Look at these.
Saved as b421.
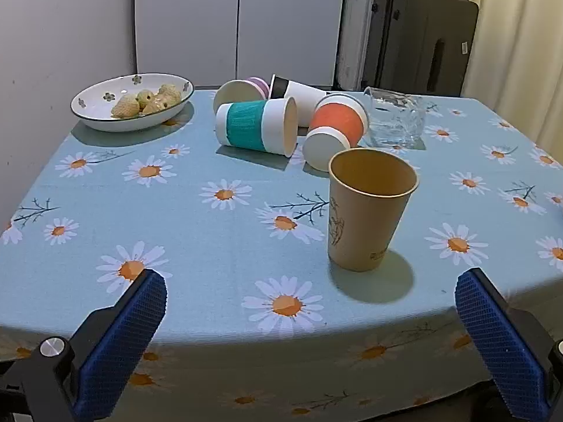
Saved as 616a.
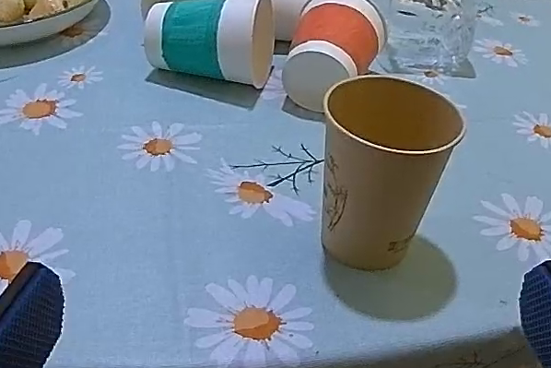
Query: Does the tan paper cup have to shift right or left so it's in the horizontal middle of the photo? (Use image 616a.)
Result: left
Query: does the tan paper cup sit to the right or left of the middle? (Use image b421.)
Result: right
